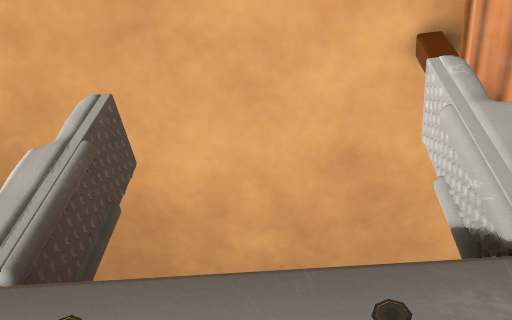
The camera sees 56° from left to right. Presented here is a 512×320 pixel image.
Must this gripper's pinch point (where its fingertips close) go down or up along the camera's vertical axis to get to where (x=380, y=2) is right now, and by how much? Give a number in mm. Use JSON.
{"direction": "up", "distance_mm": 336}

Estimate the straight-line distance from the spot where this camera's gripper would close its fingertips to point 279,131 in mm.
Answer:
1131

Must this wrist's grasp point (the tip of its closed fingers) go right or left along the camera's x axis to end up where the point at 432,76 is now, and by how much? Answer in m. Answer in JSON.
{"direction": "right", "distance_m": 0.044}

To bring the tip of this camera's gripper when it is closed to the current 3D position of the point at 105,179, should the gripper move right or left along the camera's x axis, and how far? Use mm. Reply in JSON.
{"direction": "left", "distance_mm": 48}

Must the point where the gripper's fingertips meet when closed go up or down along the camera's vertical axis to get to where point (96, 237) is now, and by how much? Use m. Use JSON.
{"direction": "down", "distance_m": 0.035}

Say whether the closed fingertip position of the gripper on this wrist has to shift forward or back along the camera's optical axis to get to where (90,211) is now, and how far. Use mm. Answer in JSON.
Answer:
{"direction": "back", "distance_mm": 24}

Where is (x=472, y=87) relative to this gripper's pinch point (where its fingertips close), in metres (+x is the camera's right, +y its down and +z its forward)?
(0.050, -0.004, -0.032)

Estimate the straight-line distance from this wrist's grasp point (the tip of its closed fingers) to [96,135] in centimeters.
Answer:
5.2

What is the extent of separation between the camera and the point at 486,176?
0.094 m

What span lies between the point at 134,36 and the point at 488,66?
773mm

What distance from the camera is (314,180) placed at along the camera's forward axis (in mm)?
1370

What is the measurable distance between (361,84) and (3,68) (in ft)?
2.954

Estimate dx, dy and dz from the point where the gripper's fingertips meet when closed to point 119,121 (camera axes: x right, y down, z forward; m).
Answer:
(-0.048, 0.002, 0.002)

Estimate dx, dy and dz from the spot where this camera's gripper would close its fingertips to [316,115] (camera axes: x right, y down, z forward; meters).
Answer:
(0.153, -0.101, 1.093)

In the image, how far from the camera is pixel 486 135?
0.341ft

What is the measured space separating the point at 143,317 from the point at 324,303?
0.024 metres

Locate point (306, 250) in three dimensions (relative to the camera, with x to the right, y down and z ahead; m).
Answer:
(0.161, 0.289, 1.535)

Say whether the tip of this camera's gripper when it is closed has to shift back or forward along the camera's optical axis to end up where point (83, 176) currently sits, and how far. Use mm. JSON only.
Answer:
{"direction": "back", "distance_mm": 25}

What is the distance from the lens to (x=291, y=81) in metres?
1.193

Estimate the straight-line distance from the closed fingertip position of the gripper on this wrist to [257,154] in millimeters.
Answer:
1175
